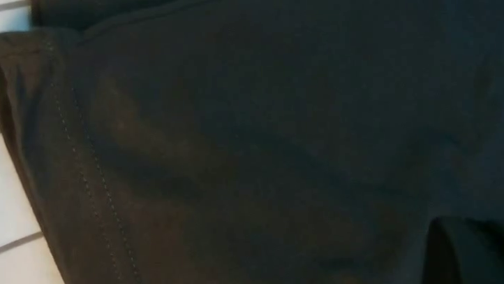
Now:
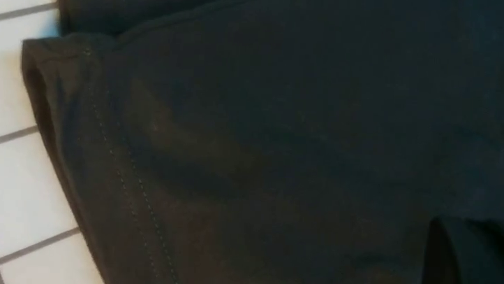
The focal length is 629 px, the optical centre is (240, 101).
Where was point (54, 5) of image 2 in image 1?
[28, 2]
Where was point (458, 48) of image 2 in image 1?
[439, 53]
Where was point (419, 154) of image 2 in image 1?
[399, 159]
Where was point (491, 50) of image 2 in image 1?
[473, 56]
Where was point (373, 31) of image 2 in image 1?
[354, 35]
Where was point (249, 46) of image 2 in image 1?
[229, 47]
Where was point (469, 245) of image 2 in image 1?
on the gripper
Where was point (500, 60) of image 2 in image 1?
[482, 66]
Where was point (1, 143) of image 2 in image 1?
out of view
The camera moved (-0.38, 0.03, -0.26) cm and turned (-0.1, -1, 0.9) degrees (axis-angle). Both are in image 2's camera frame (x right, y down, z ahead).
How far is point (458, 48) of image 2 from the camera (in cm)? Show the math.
In image 1: (439, 53)
Lens distortion: small
With the camera's turn undone = (439, 53) rotated by (0.1, 1, -0.9) degrees = (450, 48)
Parallax in x = 450 − 458 = -8 px, too small to triangulate
Depth by eye ≈ 29.6 cm
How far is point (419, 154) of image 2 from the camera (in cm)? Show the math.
In image 1: (399, 159)
Lens distortion: small
With the camera's turn undone = (399, 159) rotated by (0.1, 1, -0.9) degrees = (412, 156)
Parallax in x = 412 − 419 = -7 px, too small to triangulate
Depth by eye ≈ 28.5 cm
